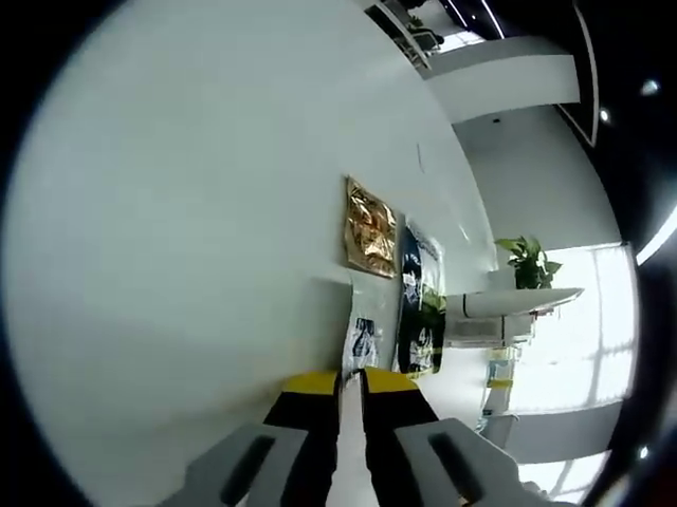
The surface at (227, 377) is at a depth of 75 millimeters.
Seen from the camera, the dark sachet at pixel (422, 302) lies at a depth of 202 millimeters.
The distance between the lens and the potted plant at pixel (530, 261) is 753 millimeters.
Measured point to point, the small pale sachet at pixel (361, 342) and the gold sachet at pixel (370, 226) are 79 millimeters apart.
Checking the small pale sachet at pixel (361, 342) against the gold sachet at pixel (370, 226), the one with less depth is the small pale sachet.
